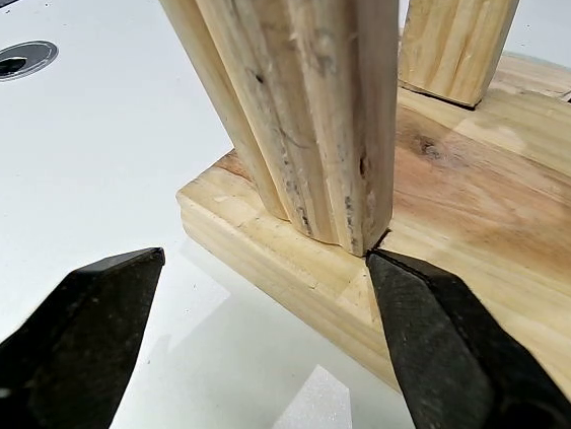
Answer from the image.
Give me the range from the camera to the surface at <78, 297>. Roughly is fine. around 0.06 m
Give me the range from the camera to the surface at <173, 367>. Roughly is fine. around 0.11 m
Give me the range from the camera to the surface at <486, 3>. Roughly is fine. around 0.13 m
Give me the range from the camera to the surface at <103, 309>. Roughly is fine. around 0.06 m
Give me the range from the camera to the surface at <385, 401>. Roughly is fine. around 0.10 m
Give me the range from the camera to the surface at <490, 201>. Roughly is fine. around 0.12 m
